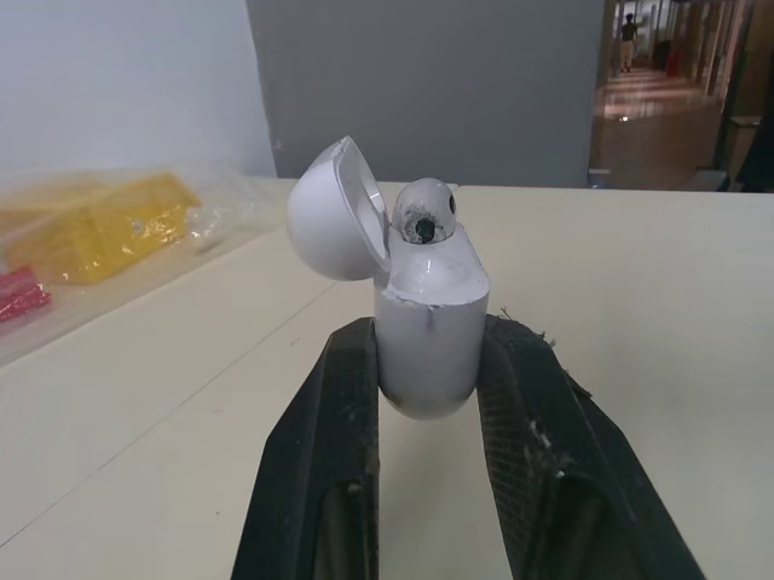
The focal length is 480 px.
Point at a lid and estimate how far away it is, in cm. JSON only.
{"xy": [333, 224], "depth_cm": 7.4}
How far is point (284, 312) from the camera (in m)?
0.373
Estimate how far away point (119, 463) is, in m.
0.243
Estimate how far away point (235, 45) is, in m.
0.830
